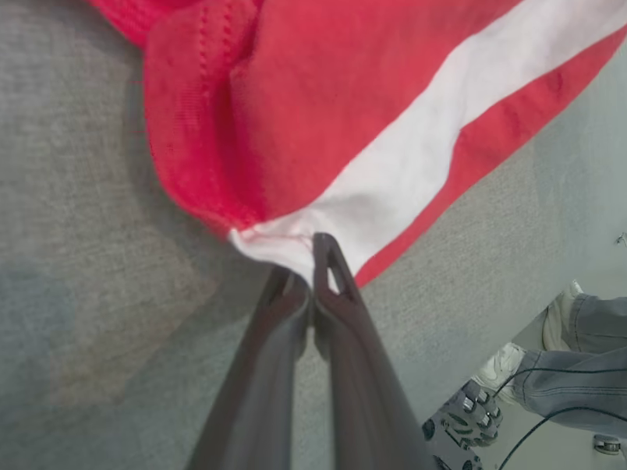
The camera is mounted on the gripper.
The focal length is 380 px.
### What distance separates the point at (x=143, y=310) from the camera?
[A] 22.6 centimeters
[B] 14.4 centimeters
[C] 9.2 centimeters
C

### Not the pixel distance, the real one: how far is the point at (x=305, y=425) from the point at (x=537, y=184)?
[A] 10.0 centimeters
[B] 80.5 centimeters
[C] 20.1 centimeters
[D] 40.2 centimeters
C

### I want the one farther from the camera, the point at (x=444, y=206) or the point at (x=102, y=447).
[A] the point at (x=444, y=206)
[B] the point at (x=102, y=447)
A

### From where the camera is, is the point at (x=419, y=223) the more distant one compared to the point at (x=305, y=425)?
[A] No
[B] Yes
B

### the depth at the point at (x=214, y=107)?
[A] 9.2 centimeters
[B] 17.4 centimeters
A

